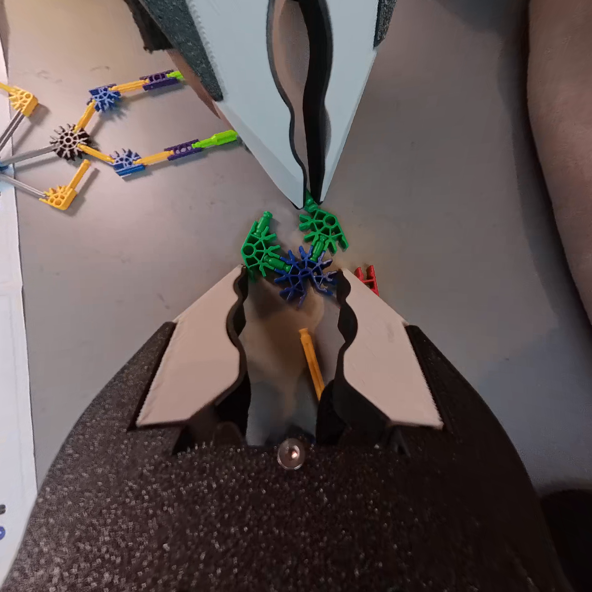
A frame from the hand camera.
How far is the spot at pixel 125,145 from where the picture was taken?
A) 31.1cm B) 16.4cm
B
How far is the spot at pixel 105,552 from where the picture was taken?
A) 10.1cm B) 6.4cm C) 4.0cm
C
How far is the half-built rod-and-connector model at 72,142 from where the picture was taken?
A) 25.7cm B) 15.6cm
B
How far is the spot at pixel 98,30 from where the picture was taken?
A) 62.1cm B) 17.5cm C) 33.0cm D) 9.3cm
B
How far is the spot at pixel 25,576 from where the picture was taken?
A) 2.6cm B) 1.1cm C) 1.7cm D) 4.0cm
D
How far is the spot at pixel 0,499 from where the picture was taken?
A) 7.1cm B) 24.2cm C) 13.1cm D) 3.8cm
C
